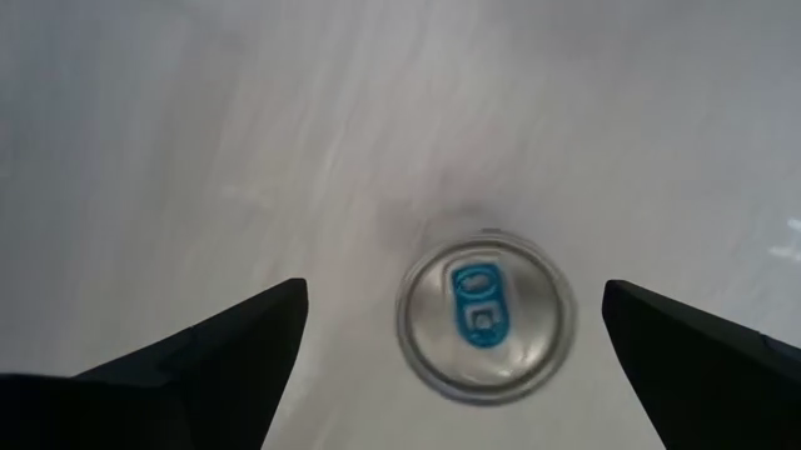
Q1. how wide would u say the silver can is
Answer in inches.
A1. roughly 4.5 inches

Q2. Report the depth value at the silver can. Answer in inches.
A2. roughly 10.3 inches

